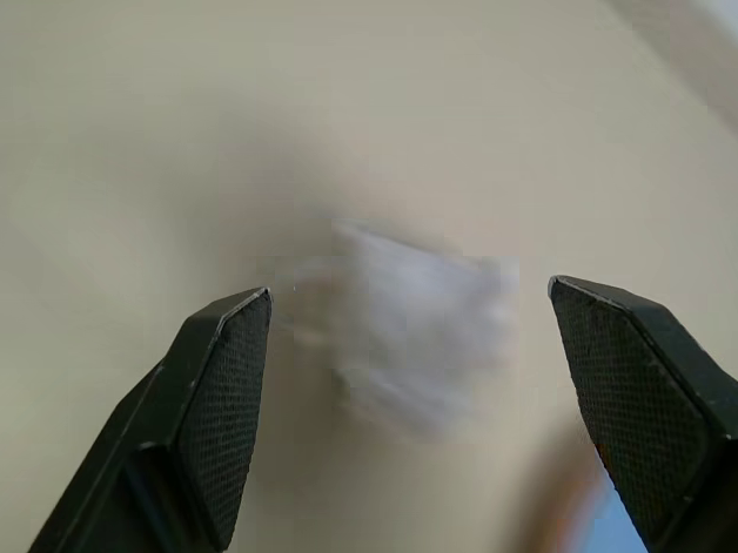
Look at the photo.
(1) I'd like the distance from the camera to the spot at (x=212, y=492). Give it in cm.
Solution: 6.5 cm
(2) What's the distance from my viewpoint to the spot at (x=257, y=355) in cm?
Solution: 9.2 cm
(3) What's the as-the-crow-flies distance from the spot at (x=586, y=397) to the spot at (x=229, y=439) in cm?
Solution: 6.4 cm
